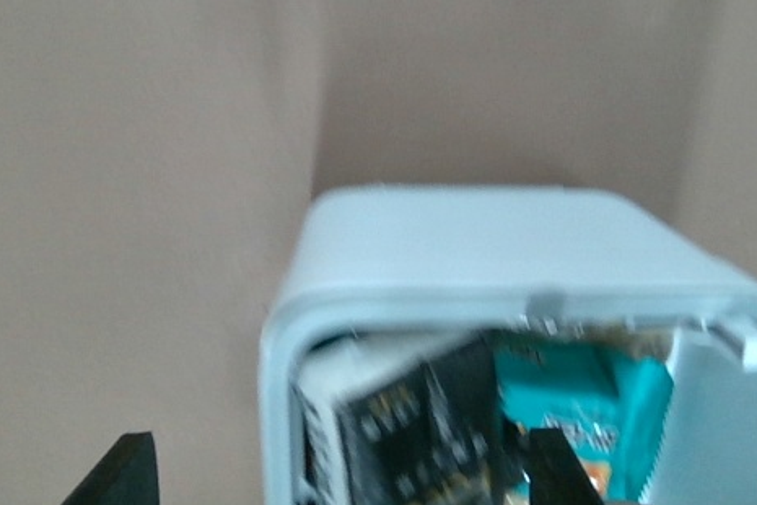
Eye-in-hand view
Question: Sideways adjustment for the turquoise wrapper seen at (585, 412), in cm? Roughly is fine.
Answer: 7 cm to the right

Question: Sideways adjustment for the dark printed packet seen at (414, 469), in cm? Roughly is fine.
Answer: 2 cm to the right

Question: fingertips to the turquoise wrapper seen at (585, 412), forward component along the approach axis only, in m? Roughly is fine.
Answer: about 0.02 m

